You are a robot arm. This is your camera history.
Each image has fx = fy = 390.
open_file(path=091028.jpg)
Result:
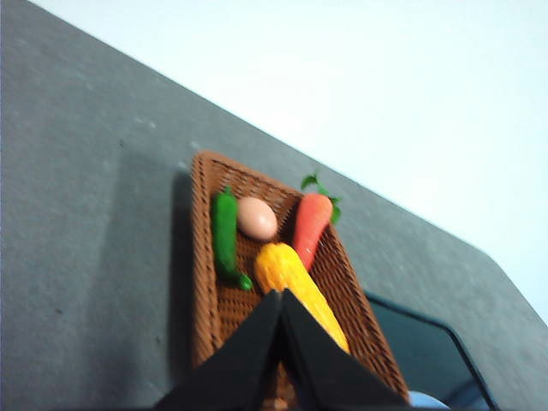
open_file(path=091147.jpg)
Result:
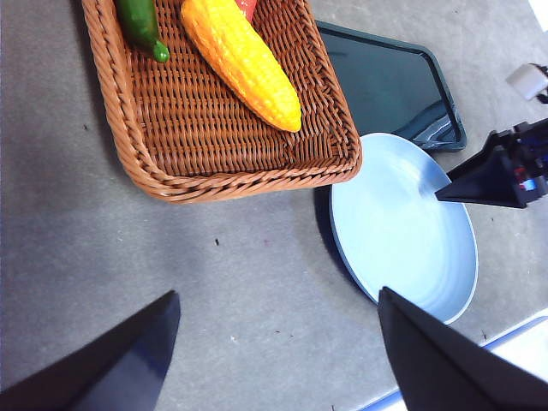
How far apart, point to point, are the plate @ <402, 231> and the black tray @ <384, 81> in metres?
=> About 0.20 meters.
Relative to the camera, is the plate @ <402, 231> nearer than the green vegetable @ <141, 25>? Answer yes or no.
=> No
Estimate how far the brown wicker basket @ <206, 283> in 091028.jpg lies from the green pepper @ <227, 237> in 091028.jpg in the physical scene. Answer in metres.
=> They're about 0.10 meters apart.
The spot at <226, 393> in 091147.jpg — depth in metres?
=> About 0.27 meters.
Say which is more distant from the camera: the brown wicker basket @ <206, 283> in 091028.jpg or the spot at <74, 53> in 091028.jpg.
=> It would be the spot at <74, 53> in 091028.jpg.
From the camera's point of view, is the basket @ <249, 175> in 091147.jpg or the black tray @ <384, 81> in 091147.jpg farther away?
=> The more distant is the black tray.
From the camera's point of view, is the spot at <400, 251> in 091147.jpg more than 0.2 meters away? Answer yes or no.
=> Yes
